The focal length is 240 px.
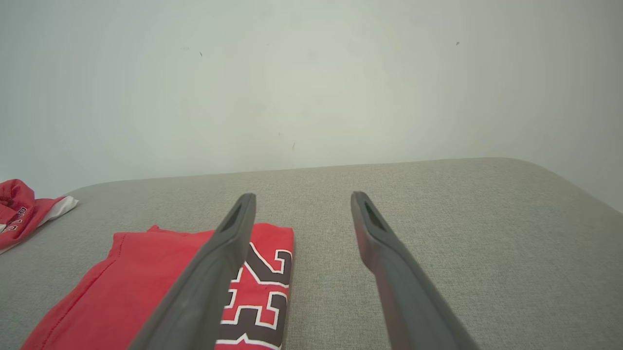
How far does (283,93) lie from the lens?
1.871 feet

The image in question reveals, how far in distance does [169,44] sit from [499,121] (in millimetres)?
790

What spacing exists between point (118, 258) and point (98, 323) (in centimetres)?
8.3

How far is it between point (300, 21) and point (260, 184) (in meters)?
0.36

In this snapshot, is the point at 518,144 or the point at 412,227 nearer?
the point at 412,227

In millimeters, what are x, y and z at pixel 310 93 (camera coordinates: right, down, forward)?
(-2, -236, 562)

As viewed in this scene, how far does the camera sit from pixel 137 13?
0.53 m

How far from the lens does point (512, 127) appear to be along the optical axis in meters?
0.54

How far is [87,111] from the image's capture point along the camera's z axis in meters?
0.66

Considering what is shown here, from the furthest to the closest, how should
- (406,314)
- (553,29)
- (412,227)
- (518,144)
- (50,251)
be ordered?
(518,144) > (553,29) > (50,251) > (412,227) > (406,314)

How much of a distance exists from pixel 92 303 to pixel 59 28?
0.77 meters

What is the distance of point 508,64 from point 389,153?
11.81 inches

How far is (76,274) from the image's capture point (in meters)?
0.28

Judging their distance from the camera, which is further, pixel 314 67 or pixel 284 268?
pixel 314 67

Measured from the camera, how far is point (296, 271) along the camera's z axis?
0.24 meters

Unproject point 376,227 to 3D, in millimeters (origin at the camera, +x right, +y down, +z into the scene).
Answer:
(25, 13, 91)

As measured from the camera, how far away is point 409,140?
0.58 metres

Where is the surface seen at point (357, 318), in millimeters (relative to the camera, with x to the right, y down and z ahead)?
(39, 106, 200)

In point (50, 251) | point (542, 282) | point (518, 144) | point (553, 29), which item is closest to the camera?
point (542, 282)

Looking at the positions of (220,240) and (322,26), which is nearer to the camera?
(220,240)

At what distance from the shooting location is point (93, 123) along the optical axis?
67.0cm

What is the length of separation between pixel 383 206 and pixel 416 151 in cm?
33.6

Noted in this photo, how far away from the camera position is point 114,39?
56.1 cm
